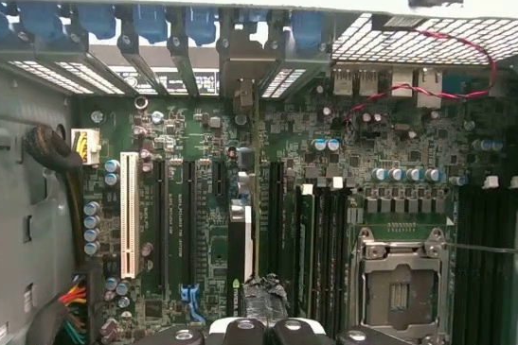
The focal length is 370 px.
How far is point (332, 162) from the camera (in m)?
0.27
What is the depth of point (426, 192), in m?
0.28
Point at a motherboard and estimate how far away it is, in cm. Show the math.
Location: (322, 197)
Edges: (84, 215), (457, 219)
Apparent size = sqrt((457 - 84)**2 + (219 - 215)**2) = 373 px
Actual size ~ 27.2 cm
Distance from the camera = focal length * actual size / apparent size = 370 * 27.2 / 373 = 27.0 cm
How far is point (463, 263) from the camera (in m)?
0.28
